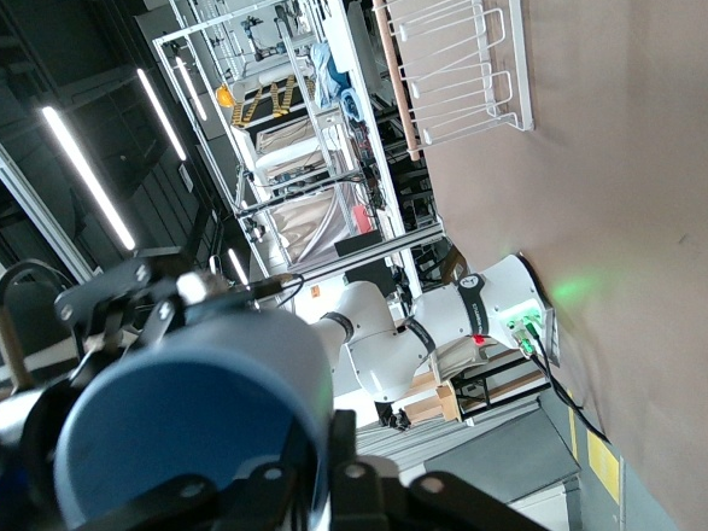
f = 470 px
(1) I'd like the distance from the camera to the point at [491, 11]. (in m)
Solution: 0.697m
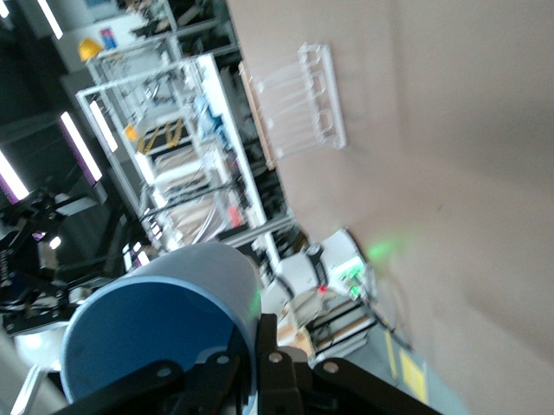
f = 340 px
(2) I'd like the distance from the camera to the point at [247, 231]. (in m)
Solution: 1.912m
